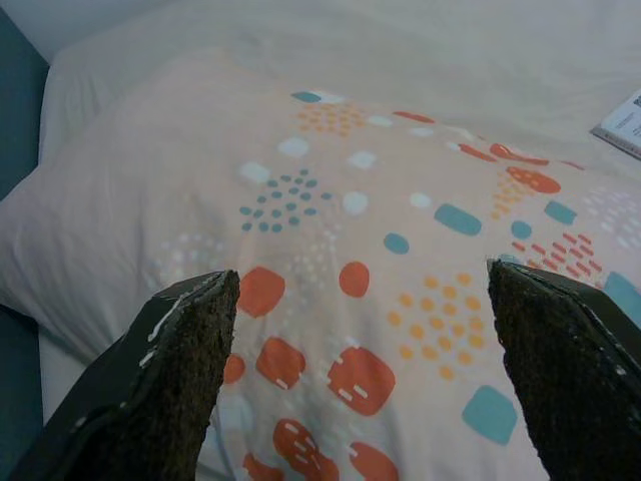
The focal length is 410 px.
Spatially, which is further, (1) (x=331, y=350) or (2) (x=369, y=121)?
(2) (x=369, y=121)

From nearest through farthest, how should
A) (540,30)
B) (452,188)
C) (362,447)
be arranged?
(362,447), (452,188), (540,30)

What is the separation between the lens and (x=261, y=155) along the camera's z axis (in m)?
0.312

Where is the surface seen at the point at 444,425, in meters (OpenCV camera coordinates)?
(0.064, 0.096, 0.210)

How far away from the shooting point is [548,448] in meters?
0.077

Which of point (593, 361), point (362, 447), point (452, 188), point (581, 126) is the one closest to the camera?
point (593, 361)

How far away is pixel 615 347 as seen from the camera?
63 millimetres

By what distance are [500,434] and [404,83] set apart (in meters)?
0.479

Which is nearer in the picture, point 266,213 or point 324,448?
point 324,448

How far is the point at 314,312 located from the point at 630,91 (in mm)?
504

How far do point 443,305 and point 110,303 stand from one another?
21.9 cm

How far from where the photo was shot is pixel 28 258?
1.028 feet

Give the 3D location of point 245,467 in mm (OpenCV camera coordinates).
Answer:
(-44, 129, 230)

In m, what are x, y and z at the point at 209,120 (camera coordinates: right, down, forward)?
(-0.096, -0.104, 0.342)

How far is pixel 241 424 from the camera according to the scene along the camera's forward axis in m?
0.223

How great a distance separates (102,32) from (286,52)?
1.399 ft

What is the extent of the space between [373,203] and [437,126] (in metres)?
0.112

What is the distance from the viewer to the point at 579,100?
0.494m

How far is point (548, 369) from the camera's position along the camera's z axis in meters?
0.078

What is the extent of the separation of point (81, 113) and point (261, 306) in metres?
0.585

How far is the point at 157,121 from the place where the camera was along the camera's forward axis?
34.9 centimetres

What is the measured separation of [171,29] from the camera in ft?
2.489

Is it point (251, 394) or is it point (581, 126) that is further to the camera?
point (581, 126)
